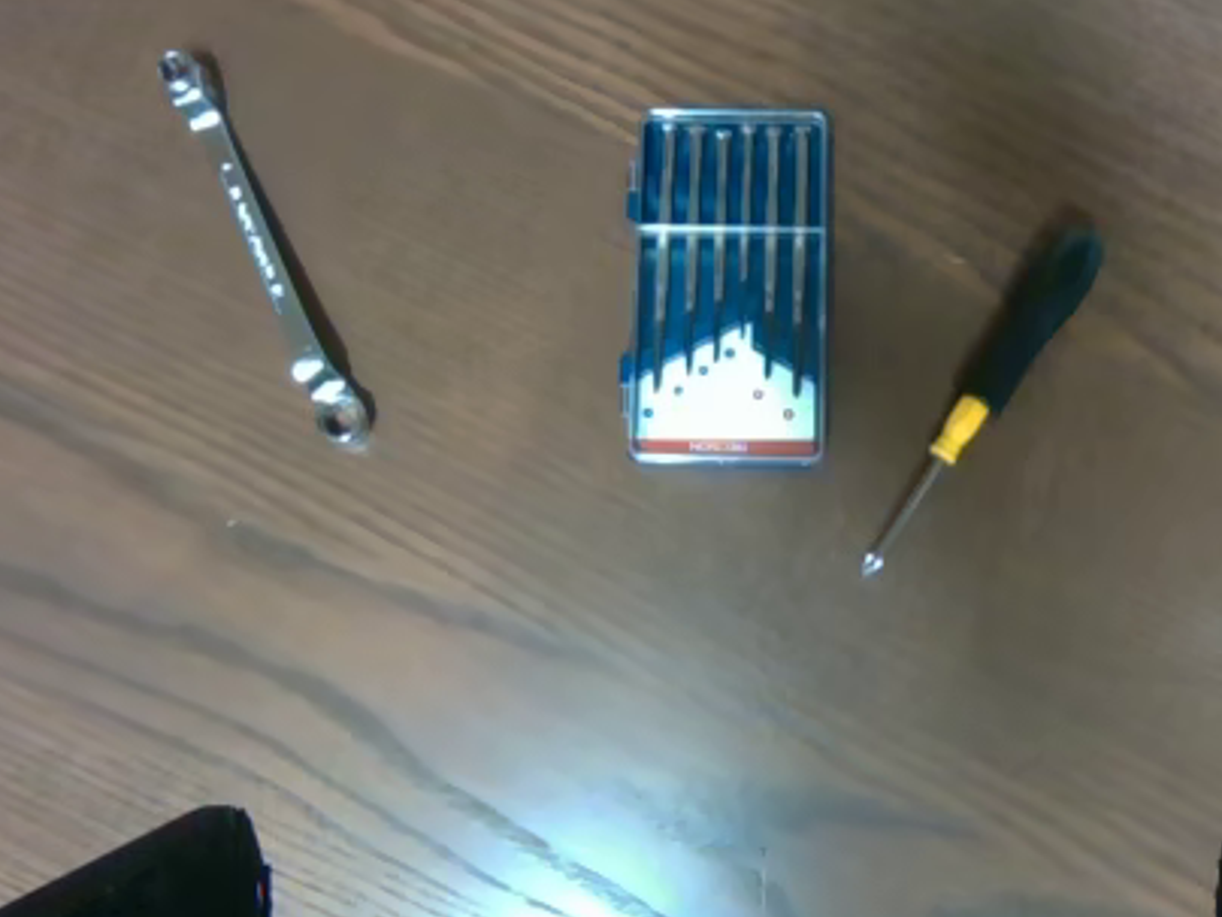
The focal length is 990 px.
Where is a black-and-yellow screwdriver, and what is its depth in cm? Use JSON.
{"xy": [987, 385], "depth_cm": 36.1}
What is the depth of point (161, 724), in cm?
35.7
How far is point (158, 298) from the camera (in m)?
0.373
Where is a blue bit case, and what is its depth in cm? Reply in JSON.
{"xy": [736, 285], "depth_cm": 36.4}
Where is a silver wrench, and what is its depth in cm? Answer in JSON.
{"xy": [267, 249], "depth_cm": 36.9}
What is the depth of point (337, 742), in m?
0.356
